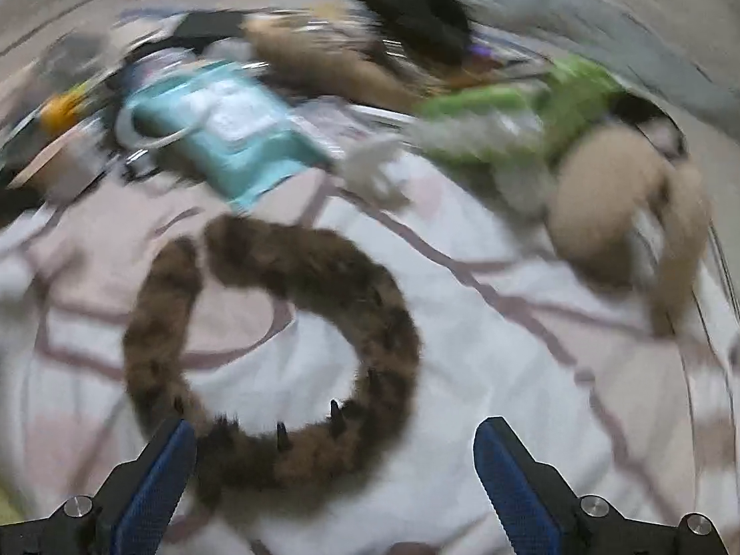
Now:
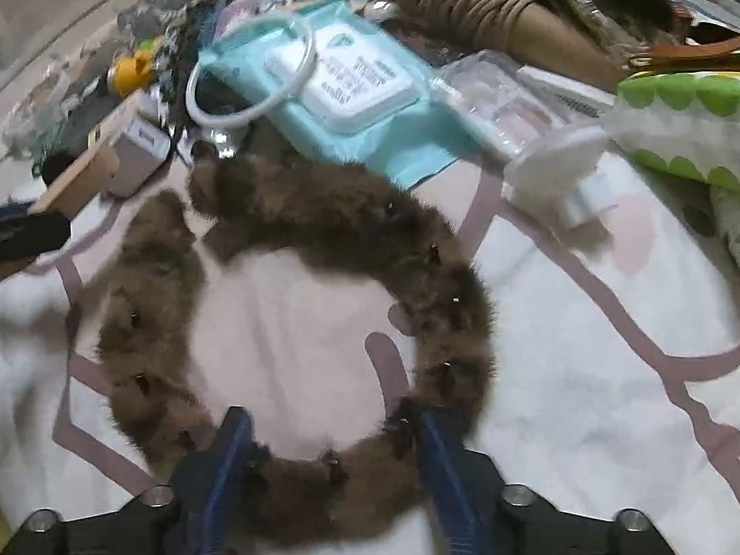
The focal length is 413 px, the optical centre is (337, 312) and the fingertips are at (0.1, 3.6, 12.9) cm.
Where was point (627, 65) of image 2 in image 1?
[423, 94]
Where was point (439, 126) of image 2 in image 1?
[296, 146]
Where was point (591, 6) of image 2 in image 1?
[402, 58]
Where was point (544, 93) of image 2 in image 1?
[366, 120]
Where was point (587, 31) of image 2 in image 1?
[398, 75]
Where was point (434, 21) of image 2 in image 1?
[295, 75]
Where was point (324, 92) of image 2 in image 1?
[219, 125]
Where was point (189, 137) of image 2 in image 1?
[118, 157]
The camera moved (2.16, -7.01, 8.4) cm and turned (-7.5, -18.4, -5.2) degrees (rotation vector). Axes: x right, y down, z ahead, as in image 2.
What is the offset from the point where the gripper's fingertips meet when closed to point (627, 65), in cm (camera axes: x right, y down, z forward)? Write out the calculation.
Match in image 1: (423, 94)
Lens distortion: too large to triangulate
Depth ≈ 15.4 cm
Right of the camera ≈ 16.0 cm
Down from the camera ≈ -13.7 cm
Offset = (right, down, depth) − fingertips = (16.0, -13.7, 15.4) − (0.1, 3.6, 12.9) = (15.9, -17.3, 2.5) cm
If I closed now, would that point be between the fingertips? no
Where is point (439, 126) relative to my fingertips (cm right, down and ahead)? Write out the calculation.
Match in image 1: (296, 146)
Lens distortion: noticeable, but triangulation still works here
Corrected for the turn = (296, 146) rotated by (7.5, 18.4, 5.2) degrees = (452, 76)
Shift in y = 76 − 126 = -50 px
Pixels from centre = 76 − 312 = -236 px
Depth = (focal length × move down − pixels from centre × move ahead) ÷ shift = (413 × (-7.01) − (-236) × 8.4) ÷ (-50) = (-2895.13 − (-1982.4)) ÷ (-50) = -912.73 ÷ (-50) = 18.3 cm
Right of the camera ≈ 5.0 cm
Down from the camera ≈ -9.2 cm
Offset = (right, down, depth) − fingertips = (5.0, -9.2, 18.3) − (0.1, 3.6, 12.9) = (4.9, -12.8, 5.4) cm
If I closed now, would that point be between the fingertips? no
